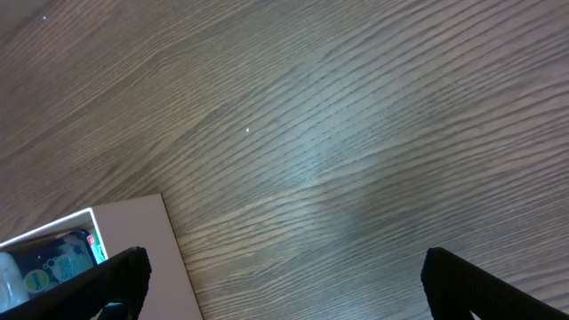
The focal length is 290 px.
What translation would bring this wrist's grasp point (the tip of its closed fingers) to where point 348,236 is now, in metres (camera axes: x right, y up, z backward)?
(0.071, -0.048, -0.214)

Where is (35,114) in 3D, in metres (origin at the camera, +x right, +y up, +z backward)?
(-0.357, 0.065, -0.413)

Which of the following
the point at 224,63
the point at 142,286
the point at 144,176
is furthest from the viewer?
the point at 144,176

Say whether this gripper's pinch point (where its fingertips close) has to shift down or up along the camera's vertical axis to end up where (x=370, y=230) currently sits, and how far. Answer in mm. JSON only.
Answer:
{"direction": "down", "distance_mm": 41}

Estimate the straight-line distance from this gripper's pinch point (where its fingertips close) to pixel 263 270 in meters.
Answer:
0.26

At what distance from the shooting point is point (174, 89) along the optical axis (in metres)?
0.36

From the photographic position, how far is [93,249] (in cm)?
36.0

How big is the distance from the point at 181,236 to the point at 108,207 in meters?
0.10

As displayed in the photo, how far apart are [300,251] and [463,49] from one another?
0.871 feet

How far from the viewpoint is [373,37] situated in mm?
300

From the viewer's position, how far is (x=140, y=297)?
9.1cm

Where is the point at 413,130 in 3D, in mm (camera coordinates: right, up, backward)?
(134, 29, -292)

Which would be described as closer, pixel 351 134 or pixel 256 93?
pixel 351 134

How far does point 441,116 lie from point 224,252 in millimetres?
280

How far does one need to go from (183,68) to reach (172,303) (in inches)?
10.72

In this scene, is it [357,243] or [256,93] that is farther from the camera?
[256,93]

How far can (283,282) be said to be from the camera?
1.071 ft

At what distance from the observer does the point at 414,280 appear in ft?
0.96

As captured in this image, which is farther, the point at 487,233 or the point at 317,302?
the point at 317,302

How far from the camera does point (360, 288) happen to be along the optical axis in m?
0.31

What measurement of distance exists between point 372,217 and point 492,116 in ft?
0.49

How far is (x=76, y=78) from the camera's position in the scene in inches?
15.55

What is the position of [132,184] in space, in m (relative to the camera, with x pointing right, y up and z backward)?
(-0.194, -0.033, -0.373)

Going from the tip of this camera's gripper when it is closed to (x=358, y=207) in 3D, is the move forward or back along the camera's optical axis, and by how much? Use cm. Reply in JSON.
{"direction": "forward", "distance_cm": 21.1}

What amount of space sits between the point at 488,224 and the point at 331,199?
0.15 metres

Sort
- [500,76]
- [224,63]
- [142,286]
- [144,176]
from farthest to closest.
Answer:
[144,176] → [224,63] → [500,76] → [142,286]

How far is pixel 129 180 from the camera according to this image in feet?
1.23
